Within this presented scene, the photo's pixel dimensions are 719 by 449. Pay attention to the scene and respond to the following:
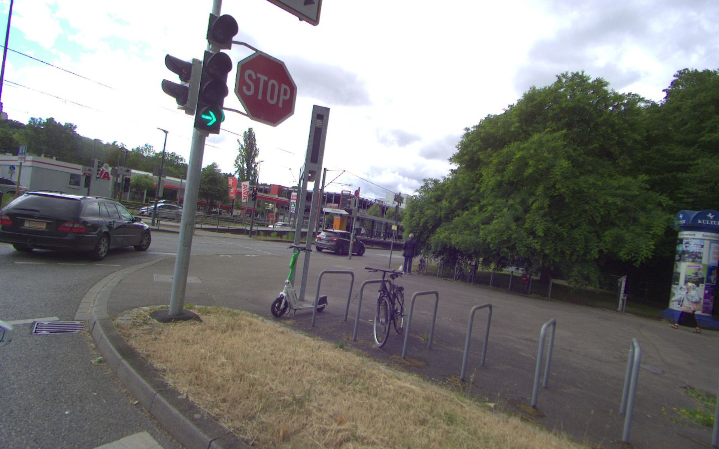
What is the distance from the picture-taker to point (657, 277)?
2237cm

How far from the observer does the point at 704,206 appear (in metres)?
15.8

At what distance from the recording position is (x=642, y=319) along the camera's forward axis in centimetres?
1346

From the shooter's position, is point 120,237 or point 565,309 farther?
point 565,309

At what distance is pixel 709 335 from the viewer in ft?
38.5

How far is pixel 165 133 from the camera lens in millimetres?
20661

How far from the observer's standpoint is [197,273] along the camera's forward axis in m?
9.12

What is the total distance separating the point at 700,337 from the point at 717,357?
3.46m

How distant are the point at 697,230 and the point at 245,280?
15729 millimetres

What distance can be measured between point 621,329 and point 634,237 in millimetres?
6106

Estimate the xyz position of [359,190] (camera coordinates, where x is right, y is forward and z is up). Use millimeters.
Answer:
(-83, 20474, 2336)

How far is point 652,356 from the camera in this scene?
763 centimetres

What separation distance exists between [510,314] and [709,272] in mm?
8977

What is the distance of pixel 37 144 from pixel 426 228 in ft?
307

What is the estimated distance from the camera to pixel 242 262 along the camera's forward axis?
40.7 feet

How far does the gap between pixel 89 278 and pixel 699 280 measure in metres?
18.4

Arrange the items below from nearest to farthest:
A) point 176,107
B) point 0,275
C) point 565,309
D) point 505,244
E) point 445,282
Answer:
point 176,107 → point 0,275 → point 565,309 → point 505,244 → point 445,282

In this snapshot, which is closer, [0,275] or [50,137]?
[0,275]

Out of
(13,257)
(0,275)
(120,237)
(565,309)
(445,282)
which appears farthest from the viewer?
(445,282)

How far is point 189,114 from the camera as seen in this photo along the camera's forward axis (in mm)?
4718

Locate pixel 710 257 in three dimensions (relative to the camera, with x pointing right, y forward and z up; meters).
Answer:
(12.50, 13.22, -0.79)

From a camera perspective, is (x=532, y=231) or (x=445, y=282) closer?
(x=532, y=231)

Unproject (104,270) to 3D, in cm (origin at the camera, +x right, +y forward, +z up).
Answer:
(-557, 803, -75)
